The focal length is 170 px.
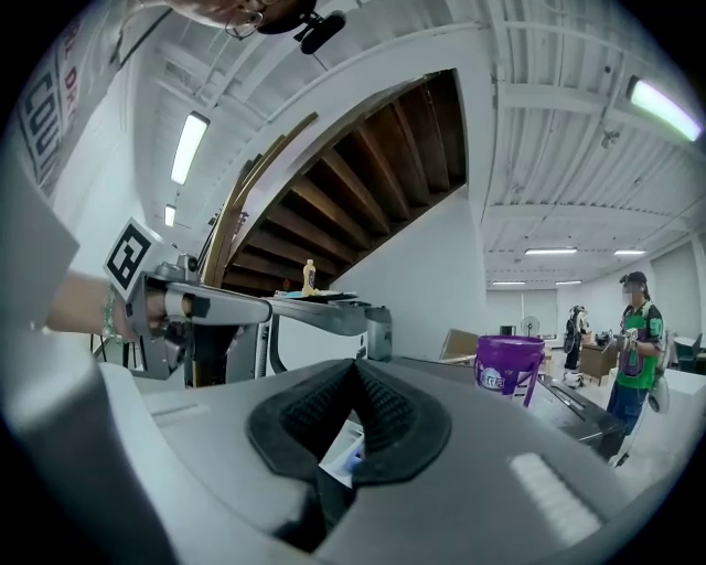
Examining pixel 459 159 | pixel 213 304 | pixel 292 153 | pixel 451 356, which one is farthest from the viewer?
pixel 459 159

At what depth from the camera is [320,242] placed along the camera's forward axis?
152.0cm

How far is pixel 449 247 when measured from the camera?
61.77 inches

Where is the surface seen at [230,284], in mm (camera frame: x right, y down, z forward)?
(-1203, 60, 1367)

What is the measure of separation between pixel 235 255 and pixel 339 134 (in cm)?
115.3

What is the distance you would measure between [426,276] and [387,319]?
61.1 cm

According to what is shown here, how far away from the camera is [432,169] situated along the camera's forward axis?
4.461ft

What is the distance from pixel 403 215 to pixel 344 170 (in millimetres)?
895

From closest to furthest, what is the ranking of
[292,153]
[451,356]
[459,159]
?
[451,356] → [292,153] → [459,159]

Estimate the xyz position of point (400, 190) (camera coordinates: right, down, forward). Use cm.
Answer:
(43.3, -85.2, 148.8)

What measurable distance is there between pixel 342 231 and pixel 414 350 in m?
1.354

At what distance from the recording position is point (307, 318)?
608 mm

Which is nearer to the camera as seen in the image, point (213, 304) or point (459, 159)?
point (213, 304)

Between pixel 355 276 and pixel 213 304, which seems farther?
pixel 355 276

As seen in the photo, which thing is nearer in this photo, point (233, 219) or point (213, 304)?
point (213, 304)

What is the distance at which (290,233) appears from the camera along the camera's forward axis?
1.354m

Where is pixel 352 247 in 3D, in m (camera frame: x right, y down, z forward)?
(-0.047, -0.354, 1.931)

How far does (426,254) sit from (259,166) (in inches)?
69.64

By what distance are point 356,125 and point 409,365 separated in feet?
4.191

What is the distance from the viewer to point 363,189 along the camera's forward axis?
1284 millimetres

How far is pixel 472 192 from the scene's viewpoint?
149.5 cm

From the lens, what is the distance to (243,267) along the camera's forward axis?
1.318 meters

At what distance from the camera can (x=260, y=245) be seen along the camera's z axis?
4.074 ft
